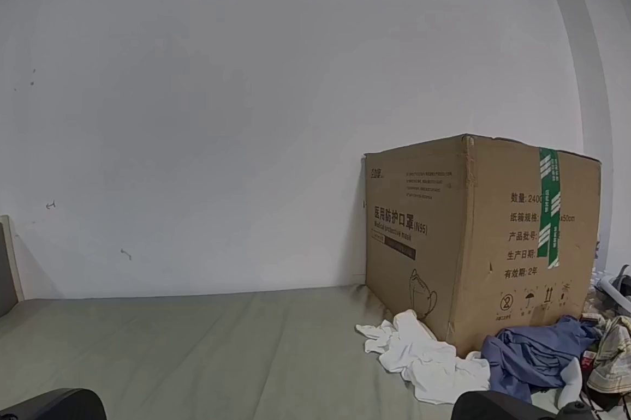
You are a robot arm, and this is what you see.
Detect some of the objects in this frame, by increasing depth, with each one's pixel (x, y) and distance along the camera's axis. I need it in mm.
- large cardboard box: [479, 236], 534 mm
- white cloth: [405, 347], 623 mm

